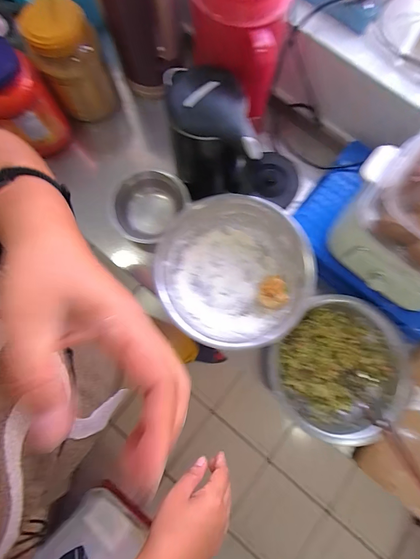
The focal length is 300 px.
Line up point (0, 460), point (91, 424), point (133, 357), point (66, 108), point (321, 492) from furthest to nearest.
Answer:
1. point (321, 492)
2. point (66, 108)
3. point (91, 424)
4. point (0, 460)
5. point (133, 357)

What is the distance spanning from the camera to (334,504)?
129.3cm

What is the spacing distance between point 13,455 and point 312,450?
4.310ft

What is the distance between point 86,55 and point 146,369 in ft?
2.44

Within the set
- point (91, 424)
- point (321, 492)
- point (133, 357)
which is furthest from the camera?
point (321, 492)

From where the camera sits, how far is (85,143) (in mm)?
813

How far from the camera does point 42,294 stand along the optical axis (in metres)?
0.16

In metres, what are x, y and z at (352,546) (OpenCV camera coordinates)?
(0.592, 1.102, 1.282)

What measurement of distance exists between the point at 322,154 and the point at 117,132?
555 mm

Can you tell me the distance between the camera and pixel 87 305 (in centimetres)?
15.9

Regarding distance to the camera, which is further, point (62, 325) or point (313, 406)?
point (313, 406)

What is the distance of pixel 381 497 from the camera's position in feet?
4.11

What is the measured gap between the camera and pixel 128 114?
31.64 inches

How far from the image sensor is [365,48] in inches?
23.99

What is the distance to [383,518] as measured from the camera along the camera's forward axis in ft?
4.14

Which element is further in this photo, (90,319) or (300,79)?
(300,79)

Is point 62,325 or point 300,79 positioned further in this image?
point 300,79

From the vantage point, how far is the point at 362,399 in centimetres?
61.9

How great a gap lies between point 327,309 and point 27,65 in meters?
0.78

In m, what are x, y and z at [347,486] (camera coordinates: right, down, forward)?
(0.580, 0.863, 1.289)

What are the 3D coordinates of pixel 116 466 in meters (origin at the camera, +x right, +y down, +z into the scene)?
(-0.414, 0.830, 1.401)

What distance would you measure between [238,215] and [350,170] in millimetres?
252

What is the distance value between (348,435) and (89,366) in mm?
484
